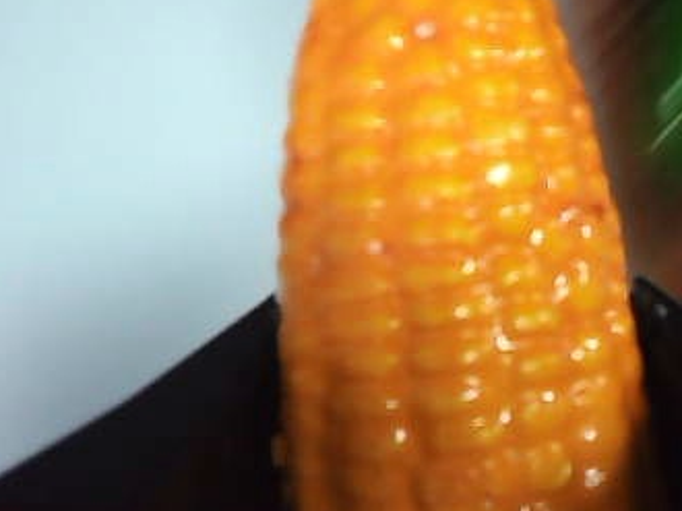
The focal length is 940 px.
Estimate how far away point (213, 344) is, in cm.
10.9
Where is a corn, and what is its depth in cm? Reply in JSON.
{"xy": [463, 421], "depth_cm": 9.5}
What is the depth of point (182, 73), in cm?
33.8
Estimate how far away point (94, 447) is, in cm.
8.6
